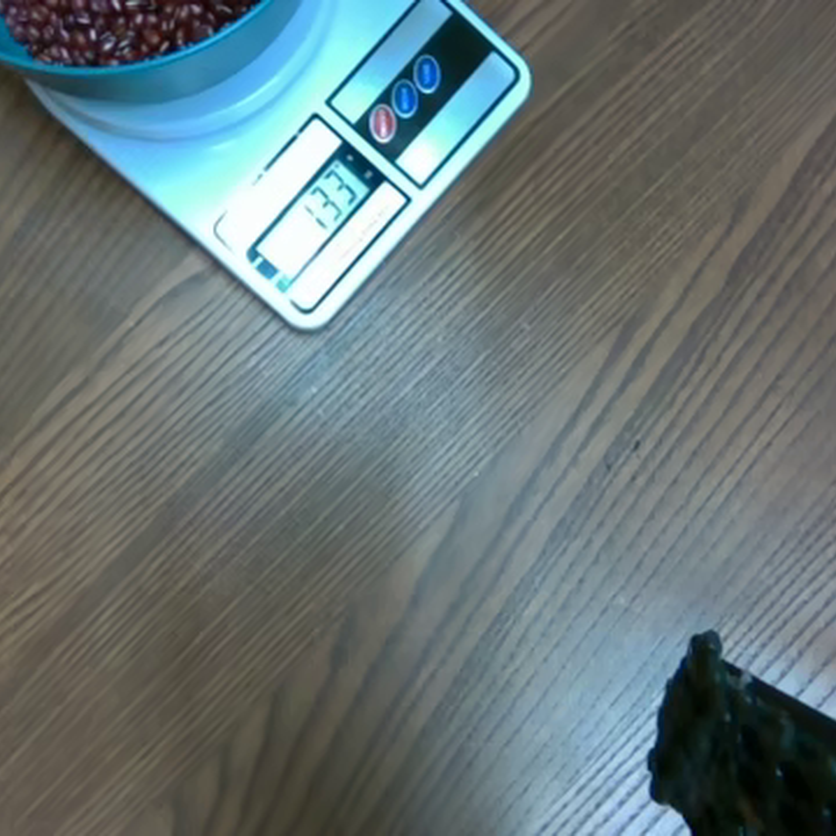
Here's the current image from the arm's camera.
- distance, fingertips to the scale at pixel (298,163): 26.6 cm
